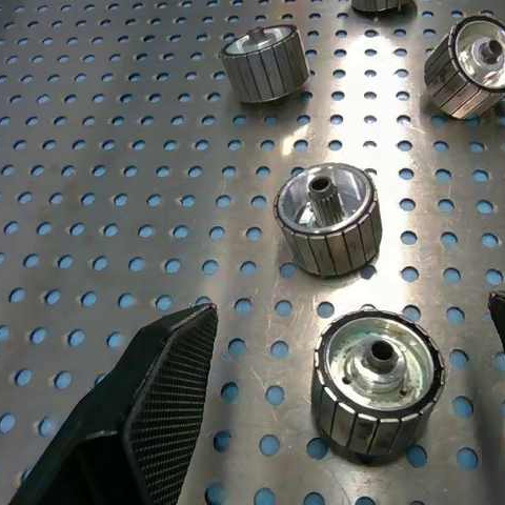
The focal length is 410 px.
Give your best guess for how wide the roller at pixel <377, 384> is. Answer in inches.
Looks like 1.3 in.
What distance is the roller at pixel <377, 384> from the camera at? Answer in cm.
It's about 10.7 cm away.
